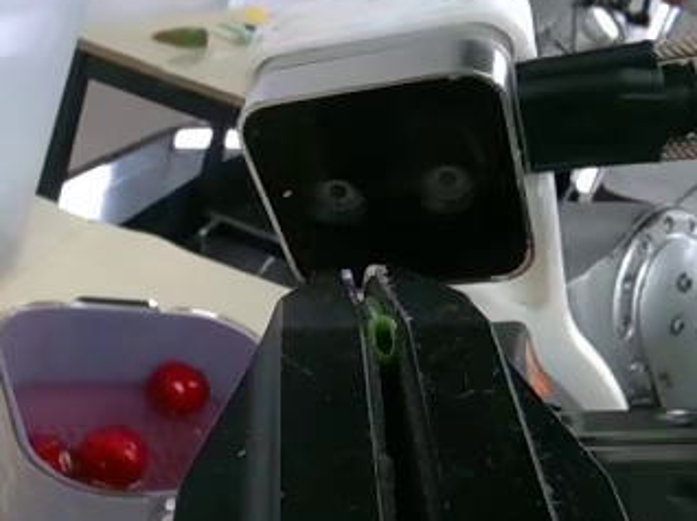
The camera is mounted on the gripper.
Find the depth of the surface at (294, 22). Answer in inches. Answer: 5.5 in.
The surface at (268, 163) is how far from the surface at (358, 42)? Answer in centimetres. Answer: 2.4 cm.
